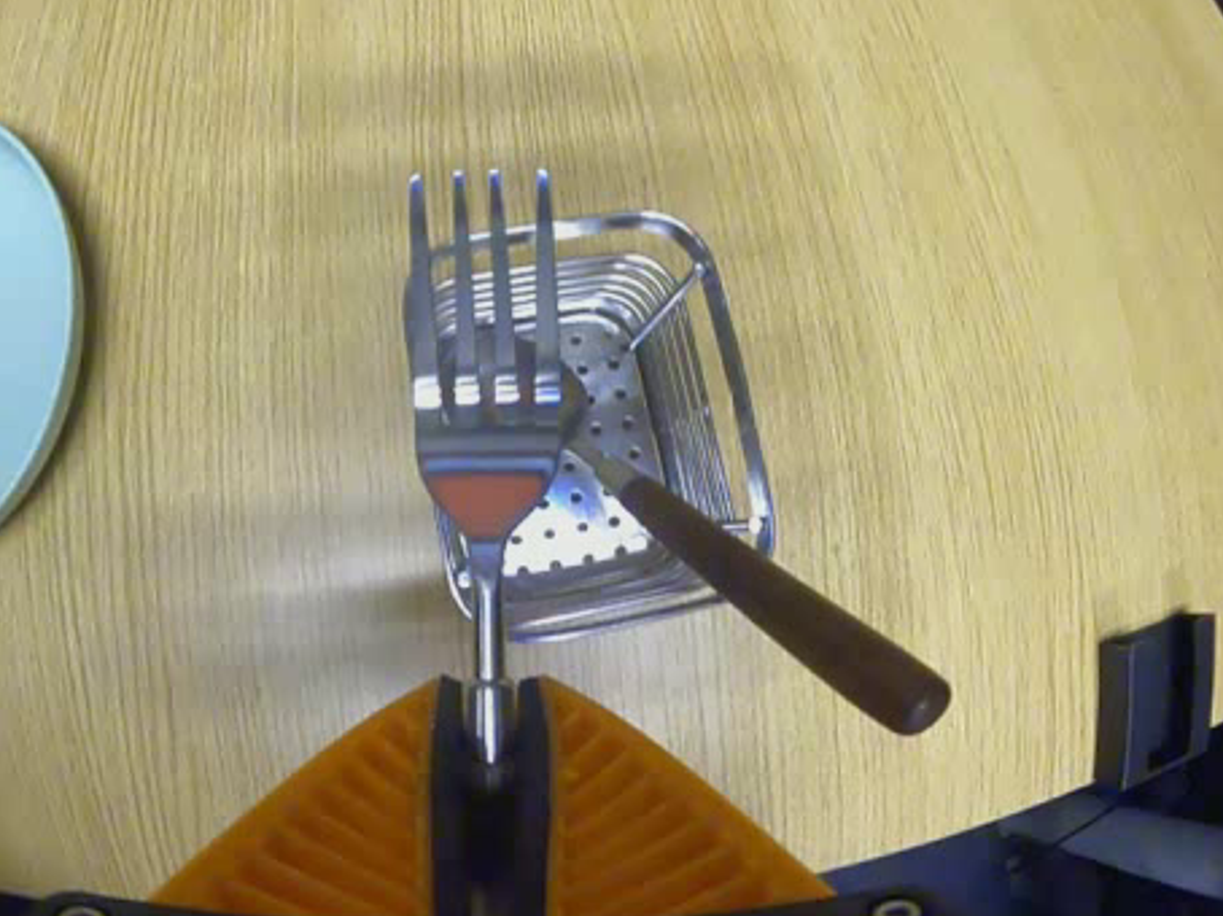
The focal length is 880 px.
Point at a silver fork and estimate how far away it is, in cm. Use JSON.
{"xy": [513, 437], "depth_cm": 14.6}
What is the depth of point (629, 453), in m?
0.284
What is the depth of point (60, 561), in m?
0.285
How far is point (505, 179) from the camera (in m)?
0.323
